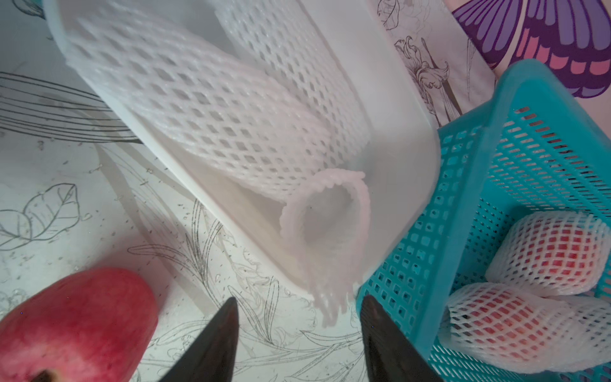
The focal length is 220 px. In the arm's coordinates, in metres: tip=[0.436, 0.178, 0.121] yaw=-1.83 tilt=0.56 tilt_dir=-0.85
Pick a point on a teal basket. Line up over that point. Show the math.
Teal basket: at (463, 198)
Spot straight below the gripper: (261, 244)
Offset right in the picture ~ 0.105 m
Offset up in the picture ~ 0.045 m
Picture right, in the arm's axes = (cos(yaw), sin(yaw)) = (cos(-1.83), sin(-1.83)) = (-0.256, -0.967)
Picture up, in the arm's axes = (-sin(yaw), cos(yaw)) = (0.967, -0.256)
Move = offset right * picture right + offset up * picture up = 0.105 * (-0.256, -0.967) + 0.045 * (0.967, -0.256) = (0.017, -0.113) m
Goal = tip + move = (0.436, 0.178) + (0.017, -0.113) = (0.453, 0.065) m
Length of the move = sqrt(0.017**2 + (-0.113)**2) = 0.114 m
Lined up to begin with (within 0.02 m)? 0.114 >= 0.02, so no
